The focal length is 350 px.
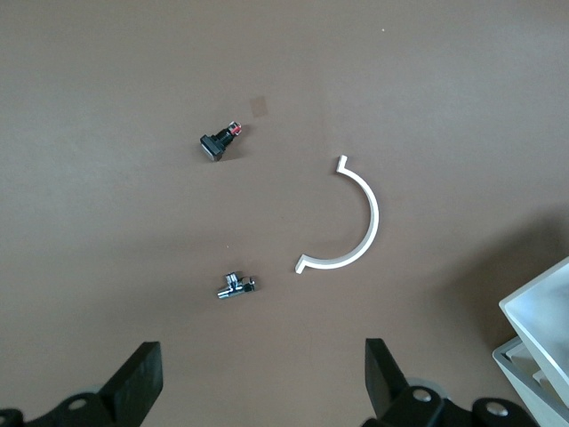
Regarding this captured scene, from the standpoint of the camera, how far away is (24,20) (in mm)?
515

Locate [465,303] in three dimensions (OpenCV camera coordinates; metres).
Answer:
(0.293, 0.142, 0.563)

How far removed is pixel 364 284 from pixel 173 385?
372 mm

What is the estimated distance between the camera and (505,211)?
0.541 metres

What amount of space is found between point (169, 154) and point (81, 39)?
214 millimetres

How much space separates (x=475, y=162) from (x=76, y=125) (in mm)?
625

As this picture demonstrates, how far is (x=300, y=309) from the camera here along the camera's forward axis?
1.866ft

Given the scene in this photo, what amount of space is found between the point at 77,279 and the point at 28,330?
0.418 ft

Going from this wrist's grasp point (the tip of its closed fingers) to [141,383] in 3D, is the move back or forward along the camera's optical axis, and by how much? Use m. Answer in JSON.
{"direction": "back", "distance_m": 0.034}

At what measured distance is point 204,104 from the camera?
52.7 cm

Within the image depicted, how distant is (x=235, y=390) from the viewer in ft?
1.942

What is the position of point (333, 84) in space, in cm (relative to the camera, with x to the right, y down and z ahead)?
(7.0, -20.2, 52.0)

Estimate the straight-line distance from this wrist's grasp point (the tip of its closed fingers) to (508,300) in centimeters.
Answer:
36.4

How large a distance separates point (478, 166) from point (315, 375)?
432 millimetres

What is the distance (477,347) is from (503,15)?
0.520m

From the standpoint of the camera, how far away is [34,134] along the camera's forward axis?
0.537m

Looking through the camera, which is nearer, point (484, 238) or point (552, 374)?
point (552, 374)

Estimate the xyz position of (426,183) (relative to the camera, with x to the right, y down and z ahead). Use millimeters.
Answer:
(217, -53, 537)

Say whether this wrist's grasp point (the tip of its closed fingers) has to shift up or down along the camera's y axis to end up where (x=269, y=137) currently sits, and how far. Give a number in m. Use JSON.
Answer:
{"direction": "up", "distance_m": 0.186}

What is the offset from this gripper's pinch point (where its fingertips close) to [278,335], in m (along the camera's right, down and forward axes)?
(-0.004, 0.136, 0.412)

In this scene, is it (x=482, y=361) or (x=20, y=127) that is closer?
(x=20, y=127)

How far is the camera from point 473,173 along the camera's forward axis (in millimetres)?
534

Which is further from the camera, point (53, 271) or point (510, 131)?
point (53, 271)

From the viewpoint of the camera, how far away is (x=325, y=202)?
54.4cm

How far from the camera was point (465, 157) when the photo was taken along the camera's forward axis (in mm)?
531
